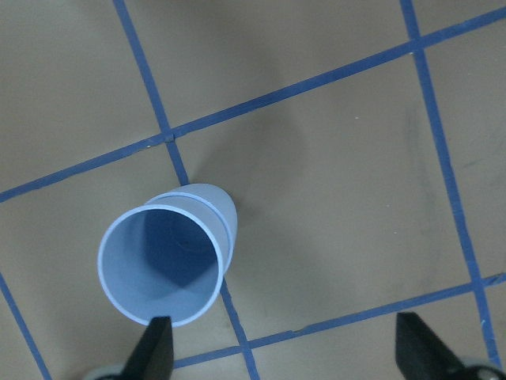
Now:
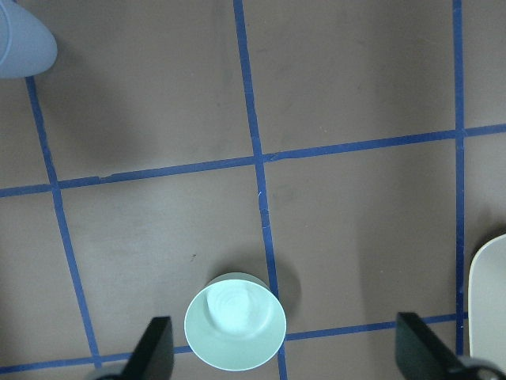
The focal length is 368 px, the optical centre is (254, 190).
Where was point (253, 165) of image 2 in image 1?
[471, 293]
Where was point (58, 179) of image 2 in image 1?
[248, 339]
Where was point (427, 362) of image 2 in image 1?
on the gripper
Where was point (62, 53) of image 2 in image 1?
[237, 210]
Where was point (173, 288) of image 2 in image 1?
out of view
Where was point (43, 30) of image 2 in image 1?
[223, 197]
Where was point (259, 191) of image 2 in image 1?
[482, 320]
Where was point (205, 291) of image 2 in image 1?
out of view
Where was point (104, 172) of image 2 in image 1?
[297, 325]
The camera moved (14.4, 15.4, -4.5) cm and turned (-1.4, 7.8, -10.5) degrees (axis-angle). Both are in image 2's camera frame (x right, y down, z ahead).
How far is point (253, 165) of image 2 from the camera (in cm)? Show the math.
In image 1: (471, 293)
Lens distortion: small
Corrected for the turn = (471, 293) rotated by (1.4, -7.8, 10.5) degrees = (388, 308)
Disparity in y = 308 - 165 = 143 px
Pixels from centre = 308 - 190 = 118 px
Depth = (focal length * move down - pixels from centre * move ahead) / disparity = (368 * 15.4 - 118 * (-4.5)) / 143 = (5667.2 - (-531)) / 143 = 6198.2 / 143 = 43.3 cm
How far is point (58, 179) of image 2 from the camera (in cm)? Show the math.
In image 1: (248, 339)
Lens distortion: small
Corrected for the turn = (248, 339) rotated by (1.4, -7.8, 10.5) degrees = (171, 323)
Disparity in y = 323 - 179 = 144 px
Pixels from centre = 323 - 190 = 133 px
Depth = (focal length * move down - pixels from centre * move ahead) / disparity = (368 * 15.4 - 133 * (-4.5)) / 144 = (5667.2 - (-598.5)) / 144 = 6265.7 / 144 = 43.5 cm
